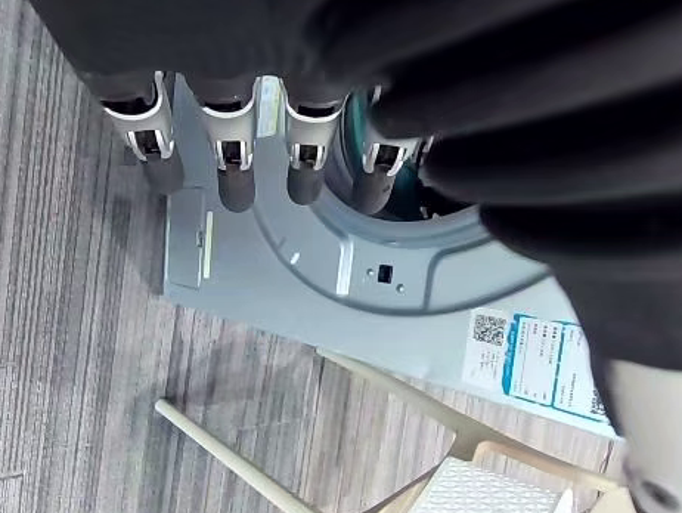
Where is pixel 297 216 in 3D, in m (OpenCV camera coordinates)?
(-0.052, -0.047, 0.522)

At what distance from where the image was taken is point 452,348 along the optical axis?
385mm

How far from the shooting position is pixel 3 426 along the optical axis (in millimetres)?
564

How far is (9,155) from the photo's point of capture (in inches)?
20.72

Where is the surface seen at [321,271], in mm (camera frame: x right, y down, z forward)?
(-23, 17, 496)

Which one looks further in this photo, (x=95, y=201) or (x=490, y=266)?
(x=95, y=201)

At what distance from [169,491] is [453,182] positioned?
865mm

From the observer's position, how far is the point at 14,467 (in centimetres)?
58.0

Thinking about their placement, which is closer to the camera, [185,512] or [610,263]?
[610,263]

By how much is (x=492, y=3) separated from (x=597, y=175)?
2.5 centimetres

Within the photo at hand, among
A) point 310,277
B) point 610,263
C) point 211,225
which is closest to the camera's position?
point 610,263

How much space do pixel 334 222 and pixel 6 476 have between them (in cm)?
55.8

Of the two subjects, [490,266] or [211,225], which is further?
[211,225]

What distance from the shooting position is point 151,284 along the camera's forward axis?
2.244 ft

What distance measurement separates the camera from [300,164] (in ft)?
0.507

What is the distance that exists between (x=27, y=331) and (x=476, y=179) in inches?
26.27

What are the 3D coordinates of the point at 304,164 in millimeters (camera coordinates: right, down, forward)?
(-13, -32, 154)

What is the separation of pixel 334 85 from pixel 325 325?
408 millimetres

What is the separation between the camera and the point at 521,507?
47.6 cm

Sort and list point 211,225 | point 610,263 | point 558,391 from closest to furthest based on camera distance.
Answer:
1. point 610,263
2. point 558,391
3. point 211,225

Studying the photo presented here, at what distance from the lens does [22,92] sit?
0.528m

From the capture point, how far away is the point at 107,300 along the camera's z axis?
63.8cm

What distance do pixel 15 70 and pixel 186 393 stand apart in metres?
0.542
